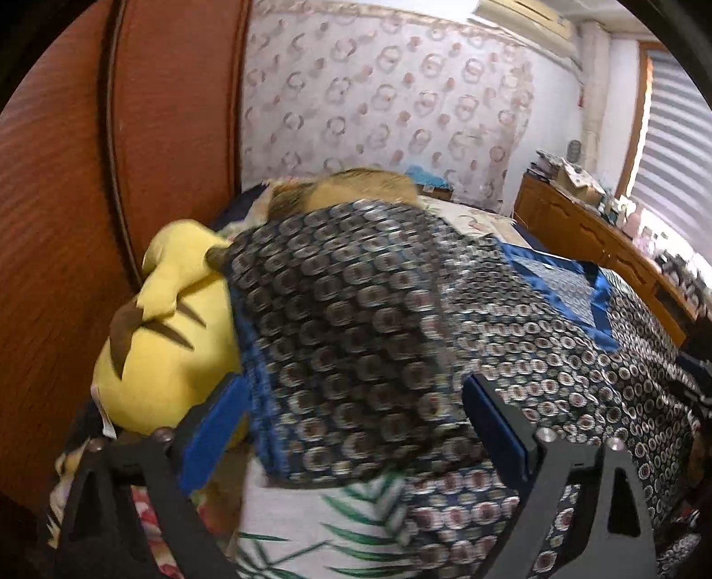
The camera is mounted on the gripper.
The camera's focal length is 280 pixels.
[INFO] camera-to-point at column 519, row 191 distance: 2.029 m
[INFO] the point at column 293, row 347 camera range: 0.176 m
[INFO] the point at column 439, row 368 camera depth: 0.148 m
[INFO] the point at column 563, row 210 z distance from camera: 1.493 m
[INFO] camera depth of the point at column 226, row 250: 0.208 m
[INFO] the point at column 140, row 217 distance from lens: 0.530 m
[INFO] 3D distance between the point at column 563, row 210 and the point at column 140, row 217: 2.239 m
